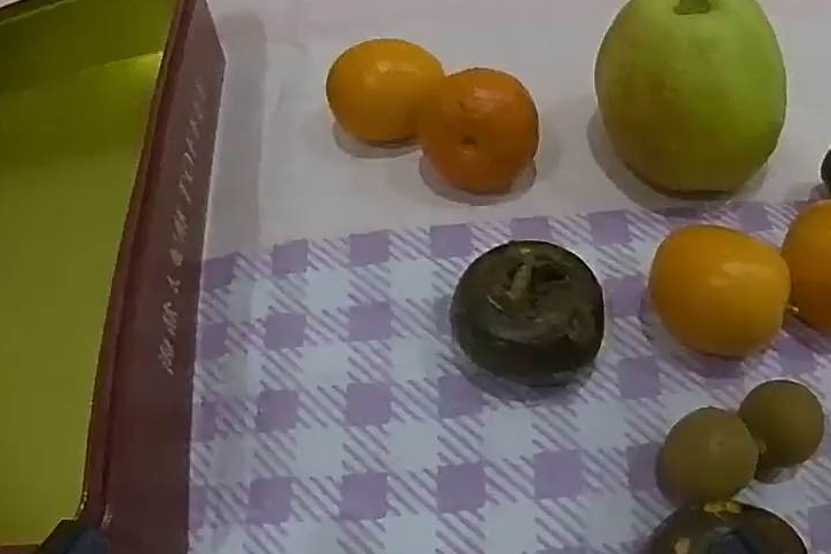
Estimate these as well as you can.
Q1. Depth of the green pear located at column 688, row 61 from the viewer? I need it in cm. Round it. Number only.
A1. 18

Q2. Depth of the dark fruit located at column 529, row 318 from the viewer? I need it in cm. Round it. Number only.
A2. 17

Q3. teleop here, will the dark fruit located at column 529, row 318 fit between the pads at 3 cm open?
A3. Nope.

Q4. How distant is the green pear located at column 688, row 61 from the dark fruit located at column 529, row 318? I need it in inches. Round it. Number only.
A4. 3

